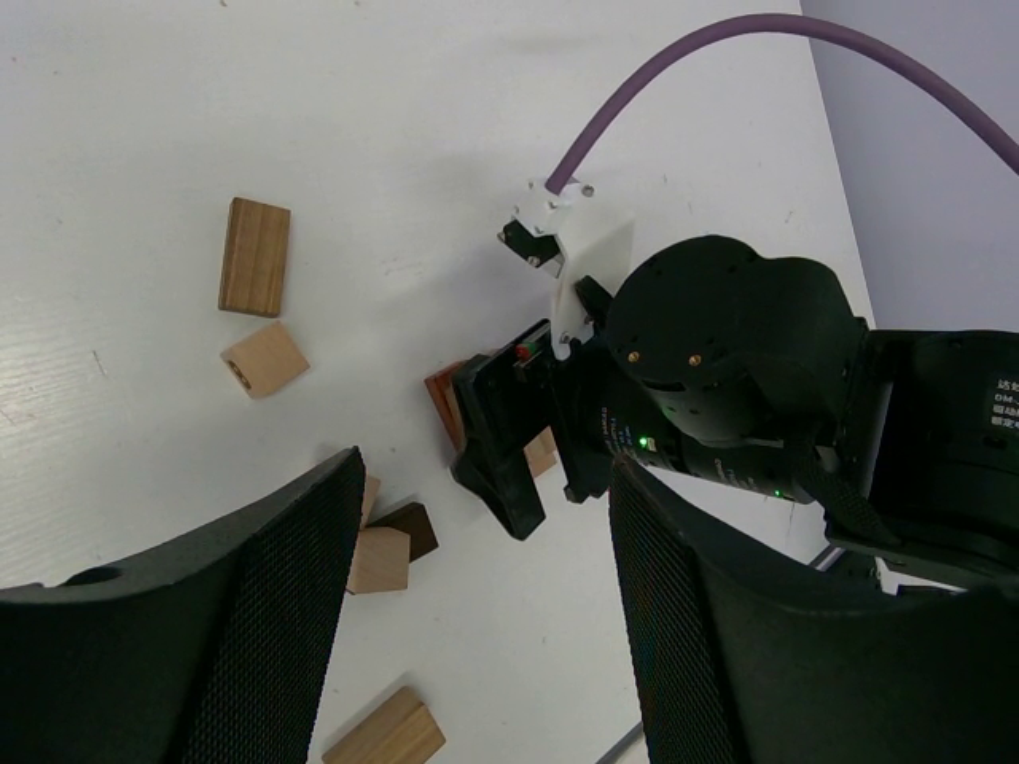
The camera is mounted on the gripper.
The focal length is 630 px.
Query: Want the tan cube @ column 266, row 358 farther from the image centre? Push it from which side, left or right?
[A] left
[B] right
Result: B
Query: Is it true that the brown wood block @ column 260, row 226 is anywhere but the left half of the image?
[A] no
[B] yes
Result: A
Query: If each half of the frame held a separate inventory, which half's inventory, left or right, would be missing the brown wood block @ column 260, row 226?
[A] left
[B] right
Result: B
